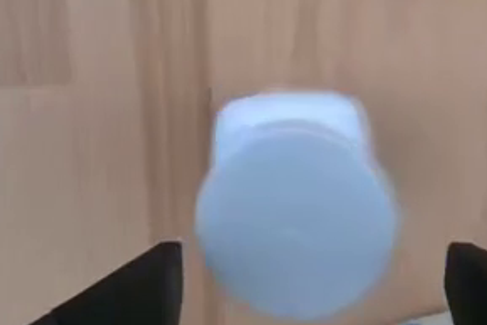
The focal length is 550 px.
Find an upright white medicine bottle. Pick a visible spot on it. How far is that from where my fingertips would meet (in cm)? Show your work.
Where the fingertips would meet: pixel (320, 272), depth ≈ 10.9 cm
Upright white medicine bottle: pixel (295, 229), depth ≈ 10.5 cm
Forward = object depth − fingertip depth = 10.5 − 10.9 = -0.4 cm
Right of the fingertips ≈ -0.5 cm
Down from the fingertips ≈ -0.9 cm
Straight-line distance = √(forward² + right² + down²) = √((-0.4)² + (-0.5)² + (-0.9)²) = 1.1 cm
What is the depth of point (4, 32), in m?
0.181
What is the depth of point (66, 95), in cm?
18.4
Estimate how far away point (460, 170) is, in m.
0.187
